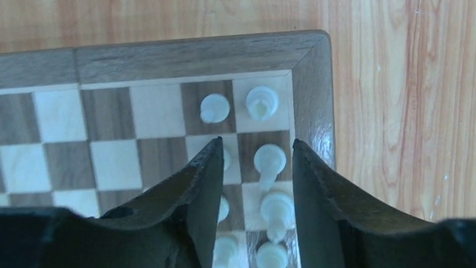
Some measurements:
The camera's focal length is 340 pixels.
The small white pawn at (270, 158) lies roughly five centimetres from the fingertips.
